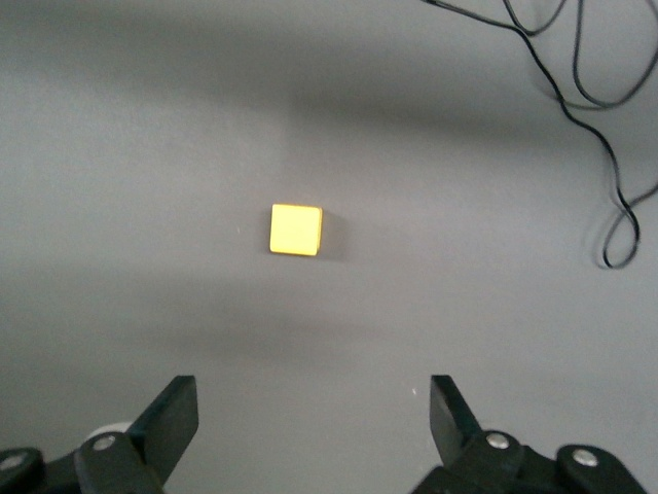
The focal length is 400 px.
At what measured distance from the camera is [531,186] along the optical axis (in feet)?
1.505

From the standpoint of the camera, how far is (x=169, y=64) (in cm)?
45.9

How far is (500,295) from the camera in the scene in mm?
474

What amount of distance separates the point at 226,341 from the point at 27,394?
0.275 meters

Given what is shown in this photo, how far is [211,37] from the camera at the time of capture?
1.488 feet

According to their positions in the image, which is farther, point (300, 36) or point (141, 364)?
point (141, 364)

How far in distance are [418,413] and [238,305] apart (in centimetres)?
26.1

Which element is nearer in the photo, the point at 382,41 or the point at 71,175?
the point at 382,41

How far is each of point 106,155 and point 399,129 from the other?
0.349 meters

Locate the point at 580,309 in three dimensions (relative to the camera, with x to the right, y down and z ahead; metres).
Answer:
(0.297, 0.073, 0.472)

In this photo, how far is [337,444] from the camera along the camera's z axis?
1.648 ft

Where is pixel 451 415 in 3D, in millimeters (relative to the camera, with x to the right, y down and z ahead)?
(36, 50, 120)

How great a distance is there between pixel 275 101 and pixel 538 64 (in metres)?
0.300

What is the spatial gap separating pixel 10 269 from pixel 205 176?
276mm

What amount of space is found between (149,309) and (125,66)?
29.0cm

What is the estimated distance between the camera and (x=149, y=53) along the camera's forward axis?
0.458 meters

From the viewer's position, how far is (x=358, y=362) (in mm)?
489

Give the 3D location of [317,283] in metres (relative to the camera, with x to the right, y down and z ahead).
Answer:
(-0.018, 0.042, 0.480)

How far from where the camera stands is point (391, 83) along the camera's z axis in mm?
452

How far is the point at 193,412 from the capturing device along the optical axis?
0.149 m
